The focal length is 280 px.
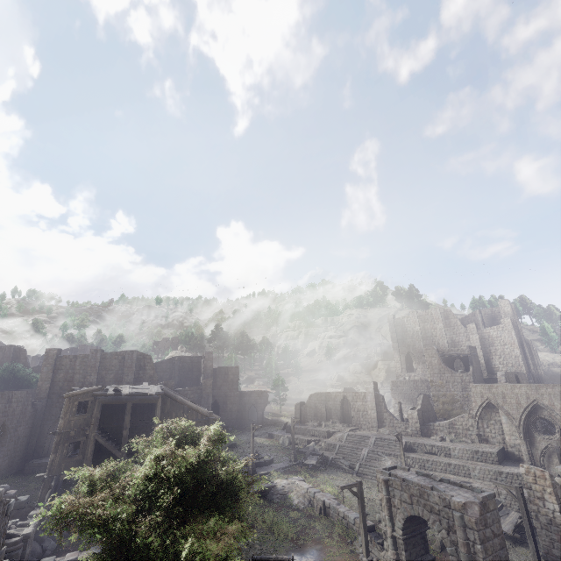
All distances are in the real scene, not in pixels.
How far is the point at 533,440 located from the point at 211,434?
107 ft

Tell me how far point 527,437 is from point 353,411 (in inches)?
770

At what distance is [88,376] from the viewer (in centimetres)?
3531

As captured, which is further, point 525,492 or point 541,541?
point 525,492

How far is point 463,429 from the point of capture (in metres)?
31.3

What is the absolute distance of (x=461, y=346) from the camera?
50062 millimetres

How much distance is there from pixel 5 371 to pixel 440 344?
72923 mm

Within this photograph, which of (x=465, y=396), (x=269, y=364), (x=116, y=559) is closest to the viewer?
(x=116, y=559)

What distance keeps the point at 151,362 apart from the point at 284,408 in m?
38.3

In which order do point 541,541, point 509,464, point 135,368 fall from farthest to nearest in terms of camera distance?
point 135,368, point 509,464, point 541,541

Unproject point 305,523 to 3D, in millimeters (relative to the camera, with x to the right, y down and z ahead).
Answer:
(1848, 17994, 20750)

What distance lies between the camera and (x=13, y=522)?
51.3 feet

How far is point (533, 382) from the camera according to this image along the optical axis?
42406 mm

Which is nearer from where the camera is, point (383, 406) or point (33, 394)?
point (383, 406)

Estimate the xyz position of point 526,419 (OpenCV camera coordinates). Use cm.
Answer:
(2401, 1357, 2739)

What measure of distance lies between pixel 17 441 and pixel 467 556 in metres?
40.6

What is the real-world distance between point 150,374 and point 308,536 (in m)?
26.8

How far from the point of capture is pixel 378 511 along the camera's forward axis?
23.0 m

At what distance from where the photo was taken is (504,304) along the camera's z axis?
50438 millimetres

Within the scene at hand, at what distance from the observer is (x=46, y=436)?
3269 centimetres

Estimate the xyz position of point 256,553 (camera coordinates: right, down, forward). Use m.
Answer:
(-1.51, 17.14, 17.61)

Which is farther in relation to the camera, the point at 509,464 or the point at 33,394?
the point at 33,394

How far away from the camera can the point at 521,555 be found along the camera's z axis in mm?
17797
